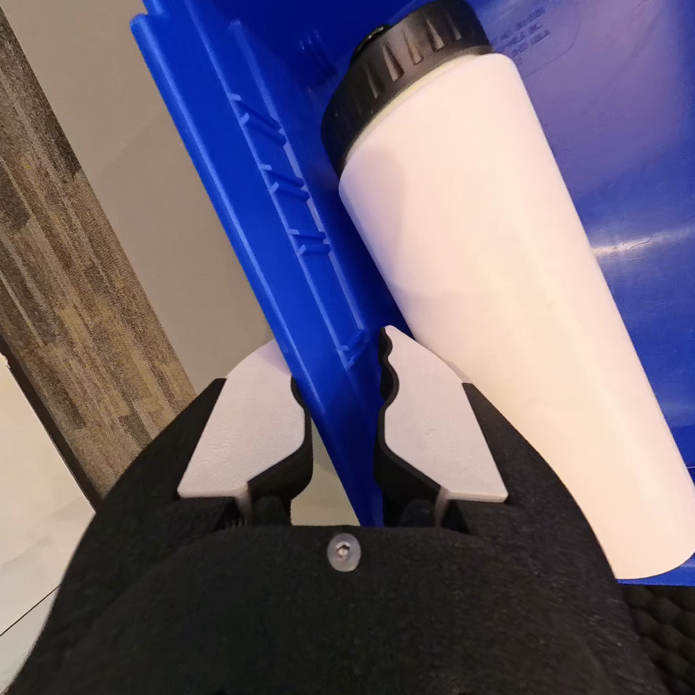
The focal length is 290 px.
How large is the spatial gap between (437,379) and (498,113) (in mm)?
82

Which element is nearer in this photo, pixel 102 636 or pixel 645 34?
pixel 102 636

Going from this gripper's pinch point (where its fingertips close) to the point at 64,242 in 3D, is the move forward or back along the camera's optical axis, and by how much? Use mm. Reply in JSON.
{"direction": "forward", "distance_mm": 1157}

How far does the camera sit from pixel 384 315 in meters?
0.153

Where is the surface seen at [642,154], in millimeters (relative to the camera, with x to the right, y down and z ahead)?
(126, -83, 125)

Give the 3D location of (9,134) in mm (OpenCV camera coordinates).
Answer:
(-1409, -887, 1216)

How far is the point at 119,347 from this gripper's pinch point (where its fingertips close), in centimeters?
166.0

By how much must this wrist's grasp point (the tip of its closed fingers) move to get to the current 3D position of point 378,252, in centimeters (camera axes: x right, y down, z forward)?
(1.3, -3.0, -2.8)

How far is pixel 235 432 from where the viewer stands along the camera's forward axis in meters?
0.075

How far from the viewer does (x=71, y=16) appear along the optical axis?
18.9cm

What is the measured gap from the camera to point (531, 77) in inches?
5.05

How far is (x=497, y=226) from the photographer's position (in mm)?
92

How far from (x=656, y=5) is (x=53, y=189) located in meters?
1.838

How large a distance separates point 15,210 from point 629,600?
2209 mm

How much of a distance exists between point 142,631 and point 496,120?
0.451ft

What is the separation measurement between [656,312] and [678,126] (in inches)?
3.05

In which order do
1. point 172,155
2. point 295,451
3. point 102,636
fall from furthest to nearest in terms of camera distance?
point 172,155 → point 295,451 → point 102,636

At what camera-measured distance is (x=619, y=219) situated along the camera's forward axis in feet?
0.437

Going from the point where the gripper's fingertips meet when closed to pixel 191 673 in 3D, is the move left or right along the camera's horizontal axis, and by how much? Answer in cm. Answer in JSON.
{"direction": "left", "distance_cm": 1.9}

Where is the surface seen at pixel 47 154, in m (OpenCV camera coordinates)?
(-1.214, -0.781, 1.179)

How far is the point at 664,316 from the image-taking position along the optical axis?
0.454 feet

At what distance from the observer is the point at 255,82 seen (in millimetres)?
112

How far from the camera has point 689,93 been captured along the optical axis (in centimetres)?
11.6

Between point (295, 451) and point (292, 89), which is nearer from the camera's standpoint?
point (295, 451)

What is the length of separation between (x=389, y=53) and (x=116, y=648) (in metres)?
0.149

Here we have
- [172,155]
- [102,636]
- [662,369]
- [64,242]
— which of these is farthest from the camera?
[64,242]
